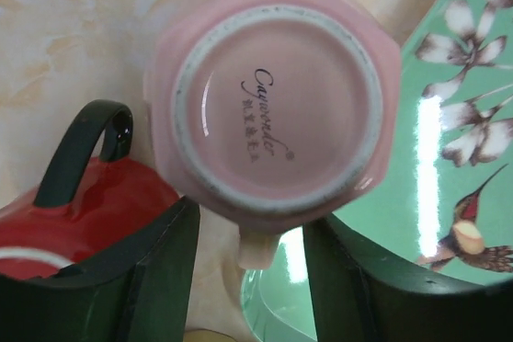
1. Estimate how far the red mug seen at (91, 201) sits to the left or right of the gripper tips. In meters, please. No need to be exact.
Roughly 0.06 meters to the left for the red mug seen at (91, 201).
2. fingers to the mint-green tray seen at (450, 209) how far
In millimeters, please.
That's about 125 millimeters.
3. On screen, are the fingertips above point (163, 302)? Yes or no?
Yes.
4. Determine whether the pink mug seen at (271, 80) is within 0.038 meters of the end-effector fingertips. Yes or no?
no
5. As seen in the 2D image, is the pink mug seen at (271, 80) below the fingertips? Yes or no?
No.
